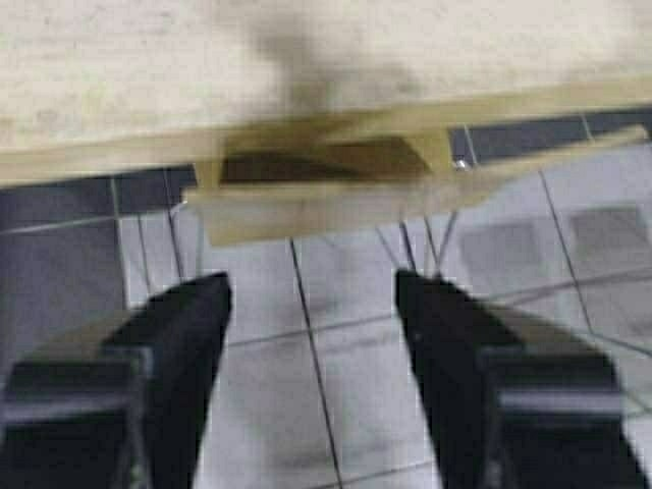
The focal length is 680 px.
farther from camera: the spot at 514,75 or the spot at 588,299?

The spot at 588,299

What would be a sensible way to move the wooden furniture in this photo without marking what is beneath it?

Lift it rather than drag it.

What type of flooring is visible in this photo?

Light and dark tiles.

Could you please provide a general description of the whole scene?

A pale wooden piece of furniture with a flat top stands over a tiled floor of light and dark tiles. Two dark gripper fingers extend into the view from the bottom of the photo. The image is somewhat blurry, and no small objects are clearly visible on the wooden surface.

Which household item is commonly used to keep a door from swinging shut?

A doorstop.

